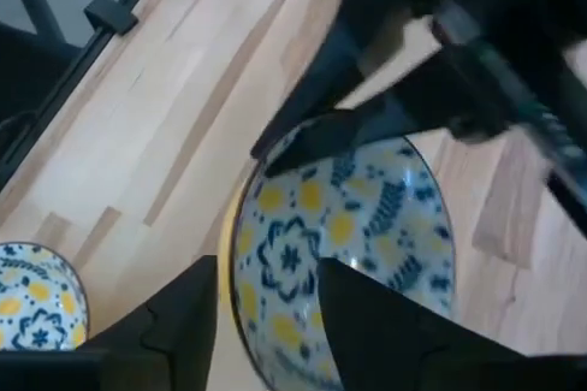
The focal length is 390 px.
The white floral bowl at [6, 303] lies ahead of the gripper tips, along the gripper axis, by 14.4 cm.
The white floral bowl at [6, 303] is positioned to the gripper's left.
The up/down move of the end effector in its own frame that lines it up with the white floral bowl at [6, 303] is 11.1 cm down.
